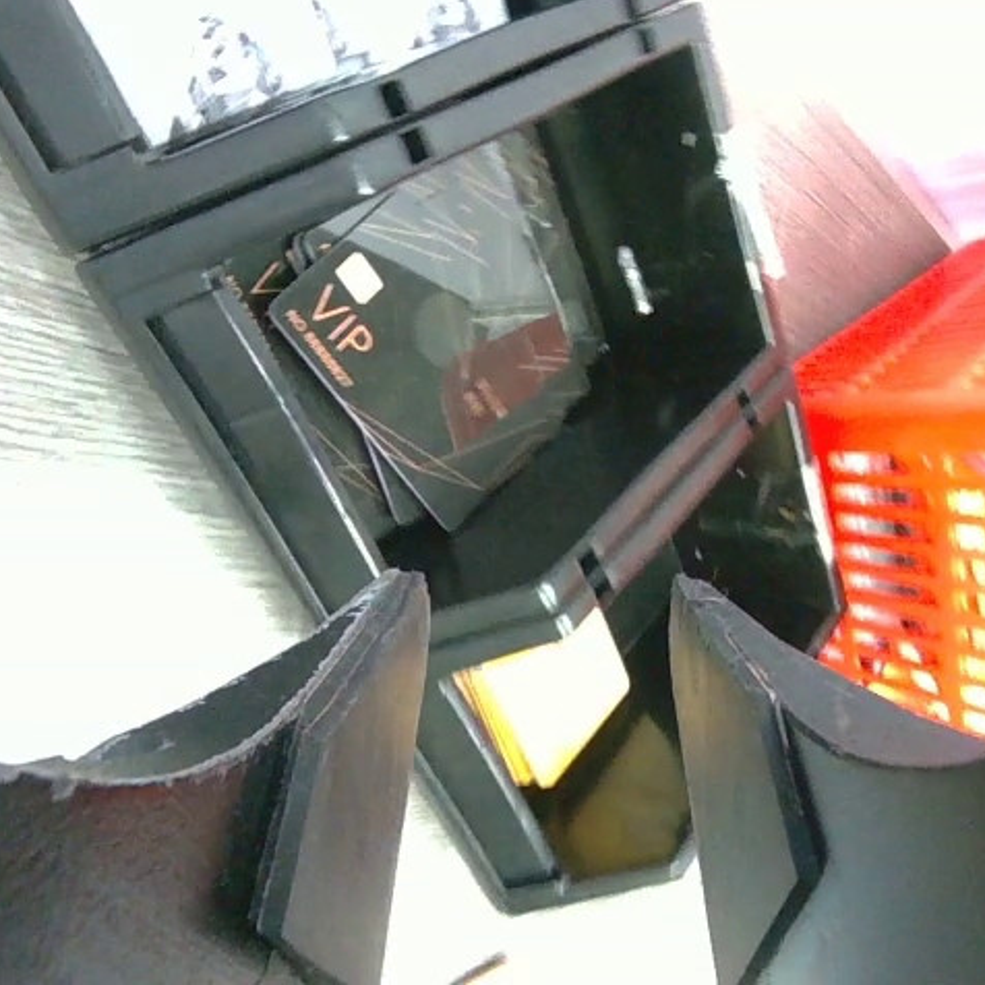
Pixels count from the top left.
Which of the glossy black card seen at (443,352) or the yellow card seen at (547,704) has the larger y coordinate if y increases downward in the image? -> the yellow card
If the image is covered over from the bottom upward, is the glossy black card seen at (443,352) hidden before the yellow card seen at (547,704)? -> no
